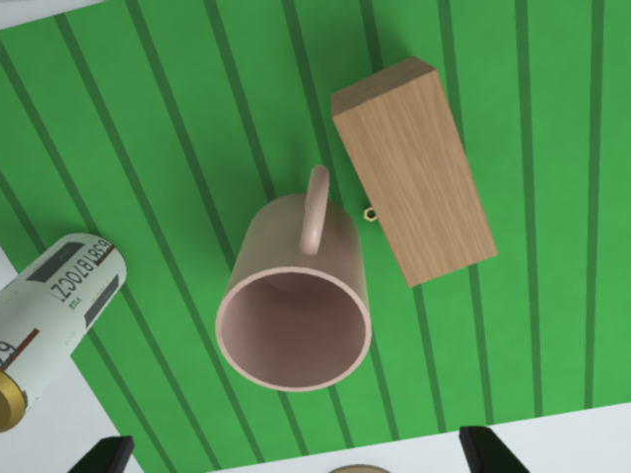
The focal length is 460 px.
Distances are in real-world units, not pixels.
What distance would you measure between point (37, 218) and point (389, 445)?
13.83 inches

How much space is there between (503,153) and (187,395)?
1.056 ft

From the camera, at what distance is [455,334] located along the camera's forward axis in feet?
1.20

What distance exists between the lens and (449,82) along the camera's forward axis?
0.915ft

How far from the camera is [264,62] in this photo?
27.8 centimetres

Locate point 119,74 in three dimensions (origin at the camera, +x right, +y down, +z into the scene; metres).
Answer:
(-0.119, -0.099, 0.284)

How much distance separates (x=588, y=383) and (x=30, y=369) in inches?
16.19

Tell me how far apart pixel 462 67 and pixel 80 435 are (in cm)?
44.5

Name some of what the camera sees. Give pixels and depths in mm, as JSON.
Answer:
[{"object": "can", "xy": [19, 338], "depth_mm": 237}, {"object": "mug", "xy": [297, 308], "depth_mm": 330}, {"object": "block", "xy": [414, 169], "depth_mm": 236}, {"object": "nut", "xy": [367, 216], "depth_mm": 316}]

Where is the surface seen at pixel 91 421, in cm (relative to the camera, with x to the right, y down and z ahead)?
(-20.1, 16.6, 42.1)

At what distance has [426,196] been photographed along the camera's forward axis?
0.24 meters

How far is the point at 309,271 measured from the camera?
22.7cm

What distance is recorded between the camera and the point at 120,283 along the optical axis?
0.34 metres

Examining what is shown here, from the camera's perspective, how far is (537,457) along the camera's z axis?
0.43 metres

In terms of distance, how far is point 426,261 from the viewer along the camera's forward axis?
260 millimetres
